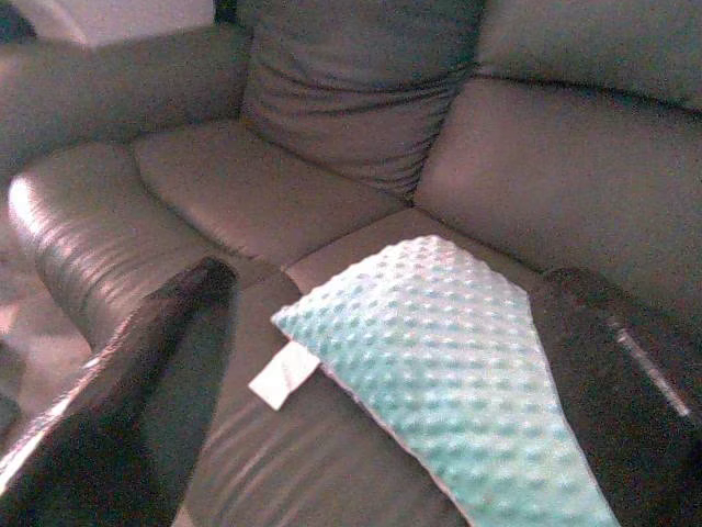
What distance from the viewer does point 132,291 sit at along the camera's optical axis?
59.7cm

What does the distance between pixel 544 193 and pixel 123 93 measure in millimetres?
837

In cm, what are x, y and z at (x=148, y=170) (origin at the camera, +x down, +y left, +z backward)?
(-17.6, 39.1, -85.6)

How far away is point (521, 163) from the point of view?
2.151 ft

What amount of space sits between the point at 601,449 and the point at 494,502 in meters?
0.30

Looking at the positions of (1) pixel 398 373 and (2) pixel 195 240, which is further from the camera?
(2) pixel 195 240

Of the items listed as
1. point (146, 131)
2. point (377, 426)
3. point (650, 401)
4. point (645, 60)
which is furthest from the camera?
point (146, 131)

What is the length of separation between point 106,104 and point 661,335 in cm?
105.1

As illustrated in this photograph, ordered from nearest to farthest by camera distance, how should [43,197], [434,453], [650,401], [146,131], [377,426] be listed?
1. [650,401]
2. [434,453]
3. [377,426]
4. [43,197]
5. [146,131]

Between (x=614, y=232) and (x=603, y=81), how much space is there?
0.20 metres

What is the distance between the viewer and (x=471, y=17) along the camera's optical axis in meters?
0.71

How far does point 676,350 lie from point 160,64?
1086 mm

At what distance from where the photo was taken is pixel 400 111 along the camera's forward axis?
811 millimetres

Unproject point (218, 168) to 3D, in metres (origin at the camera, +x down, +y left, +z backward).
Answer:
(-0.180, 0.256, -0.859)

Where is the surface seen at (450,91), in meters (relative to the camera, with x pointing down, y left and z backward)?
(-0.300, -0.176, -0.780)

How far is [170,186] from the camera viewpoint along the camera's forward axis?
81.2 centimetres

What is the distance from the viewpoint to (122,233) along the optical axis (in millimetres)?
689

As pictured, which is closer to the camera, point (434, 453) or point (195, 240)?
point (434, 453)

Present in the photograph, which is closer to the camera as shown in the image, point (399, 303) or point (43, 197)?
point (399, 303)

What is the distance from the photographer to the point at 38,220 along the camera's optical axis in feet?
2.42

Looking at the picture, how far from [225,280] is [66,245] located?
725mm

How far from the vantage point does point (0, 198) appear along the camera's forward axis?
2.848 feet

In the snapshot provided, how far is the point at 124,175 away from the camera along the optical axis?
0.84m
